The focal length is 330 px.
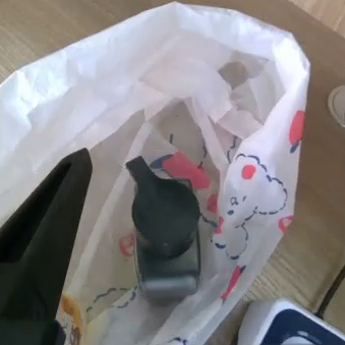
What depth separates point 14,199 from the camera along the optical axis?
0.24 m

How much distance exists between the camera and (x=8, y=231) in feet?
0.28

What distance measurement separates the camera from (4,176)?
0.23 meters

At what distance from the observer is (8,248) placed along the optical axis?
8.4 cm

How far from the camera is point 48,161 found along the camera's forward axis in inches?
9.67

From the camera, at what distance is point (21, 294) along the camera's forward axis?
0.245 ft

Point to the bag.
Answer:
[52, 125]
